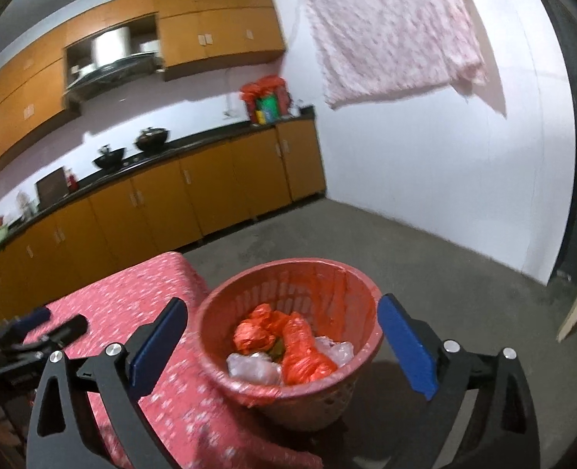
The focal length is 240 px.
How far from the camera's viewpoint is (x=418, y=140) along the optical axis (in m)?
1.112

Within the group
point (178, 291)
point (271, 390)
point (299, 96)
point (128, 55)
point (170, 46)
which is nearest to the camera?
point (271, 390)

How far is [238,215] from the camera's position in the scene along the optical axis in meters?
1.874

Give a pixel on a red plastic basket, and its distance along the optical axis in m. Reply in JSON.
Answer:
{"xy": [324, 284], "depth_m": 0.438}

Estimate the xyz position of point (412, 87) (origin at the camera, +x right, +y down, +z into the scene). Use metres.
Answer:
(0.662, -0.770, 0.954)

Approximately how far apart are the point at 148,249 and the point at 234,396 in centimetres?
171.2

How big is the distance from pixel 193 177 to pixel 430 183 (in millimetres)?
1575

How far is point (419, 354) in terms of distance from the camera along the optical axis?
0.236 ft

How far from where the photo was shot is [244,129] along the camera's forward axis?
5.488 feet

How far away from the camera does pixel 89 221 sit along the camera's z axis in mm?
1301

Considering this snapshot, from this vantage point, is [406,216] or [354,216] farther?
[354,216]

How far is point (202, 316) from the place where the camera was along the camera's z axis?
336mm

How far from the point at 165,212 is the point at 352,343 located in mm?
1615

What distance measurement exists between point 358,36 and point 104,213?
2088mm

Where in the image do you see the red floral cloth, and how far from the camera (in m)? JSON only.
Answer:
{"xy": [129, 288], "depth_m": 0.455}

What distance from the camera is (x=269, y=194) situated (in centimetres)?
193.9

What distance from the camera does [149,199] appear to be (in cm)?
150.0

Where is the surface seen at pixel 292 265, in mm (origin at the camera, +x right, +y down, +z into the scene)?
(8, 59, 448)

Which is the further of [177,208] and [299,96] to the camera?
[299,96]

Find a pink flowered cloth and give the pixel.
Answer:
[391, 37]
